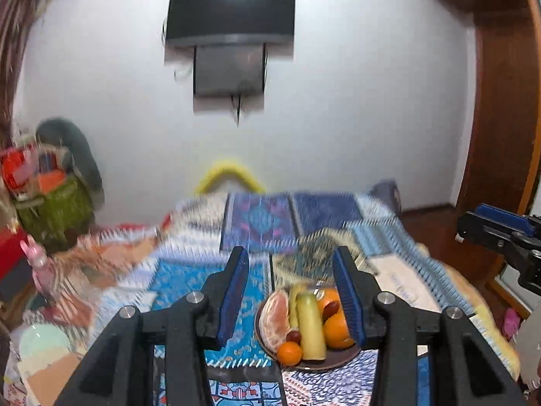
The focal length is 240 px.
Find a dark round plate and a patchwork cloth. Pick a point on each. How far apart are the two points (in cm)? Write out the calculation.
Dark round plate: at (337, 358), depth ≈ 29.0 cm
Patchwork cloth: at (257, 221), depth ≈ 66.8 cm
Gap in the image plane ≈ 23.8 cm
Depth gap = 66.8 − 29.0 = 37.8 cm
Distance = √(gap in the image plane² + depth gap²) = √(23.8² + 37.8²) = 44.7 cm
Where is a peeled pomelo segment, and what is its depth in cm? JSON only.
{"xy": [275, 327], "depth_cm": 31.4}
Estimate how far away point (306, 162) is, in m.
1.52
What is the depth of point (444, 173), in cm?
188.7
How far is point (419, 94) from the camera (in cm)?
152.5
